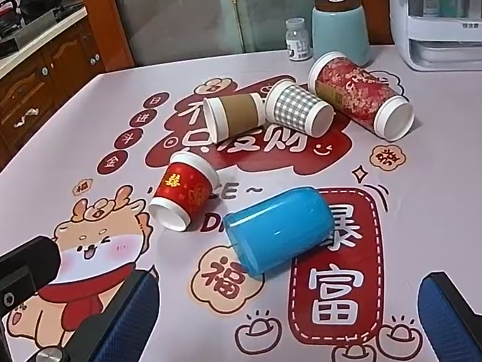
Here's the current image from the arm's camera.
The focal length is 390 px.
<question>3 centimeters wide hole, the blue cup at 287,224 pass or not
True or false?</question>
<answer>False</answer>
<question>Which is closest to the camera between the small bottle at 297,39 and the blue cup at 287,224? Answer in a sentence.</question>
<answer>Comparing how far the small bottle at 297,39 and the blue cup at 287,224 are from the camera, the nearer is the blue cup.</answer>
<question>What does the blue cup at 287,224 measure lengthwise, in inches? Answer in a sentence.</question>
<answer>The longest side of the blue cup at 287,224 is approximately 4.1 inches.</answer>
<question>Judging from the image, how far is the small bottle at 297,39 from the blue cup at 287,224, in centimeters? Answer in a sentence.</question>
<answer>A string stretched from the small bottle at 297,39 to the blue cup at 287,224 would measure 52.5 centimeters.</answer>
